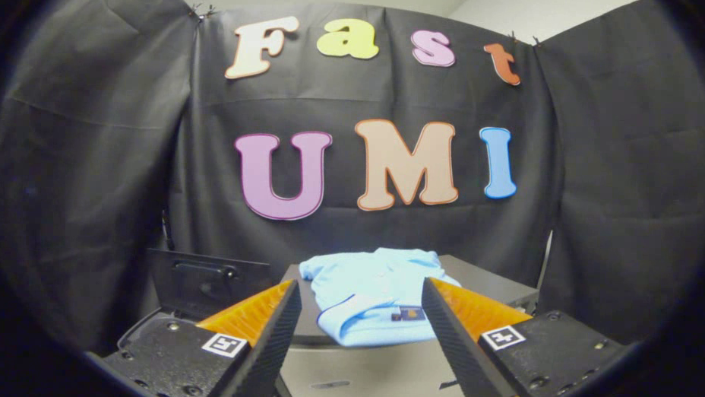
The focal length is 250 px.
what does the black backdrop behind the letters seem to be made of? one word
fabric
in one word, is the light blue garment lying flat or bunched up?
bunched
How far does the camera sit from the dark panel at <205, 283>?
47.7 centimeters
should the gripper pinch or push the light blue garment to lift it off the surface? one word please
pinch
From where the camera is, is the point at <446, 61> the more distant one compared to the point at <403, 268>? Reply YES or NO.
YES
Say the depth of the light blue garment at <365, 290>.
31.7 centimeters
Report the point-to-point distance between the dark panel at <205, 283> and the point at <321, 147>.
53.2 centimeters
